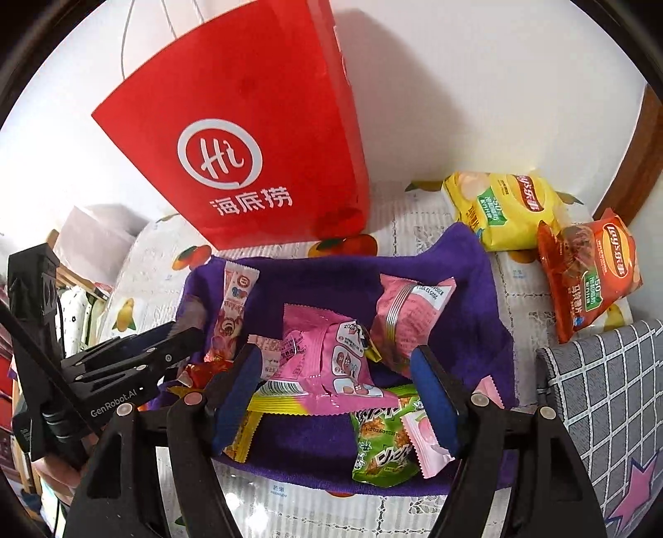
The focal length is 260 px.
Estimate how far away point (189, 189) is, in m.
0.225
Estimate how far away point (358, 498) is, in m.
0.163
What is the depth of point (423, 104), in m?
0.234
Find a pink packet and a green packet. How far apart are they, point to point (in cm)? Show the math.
Pink packet: pixel (408, 307), depth ≈ 18.8 cm
Green packet: pixel (383, 464), depth ≈ 14.1 cm
Gap in the image plane ≈ 10.8 cm
Depth gap = 18.8 - 14.1 = 4.7 cm
Total distance = sqrt(gap in the image plane^2 + depth gap^2) = sqrt(10.8^2 + 4.7^2) = 11.8 cm
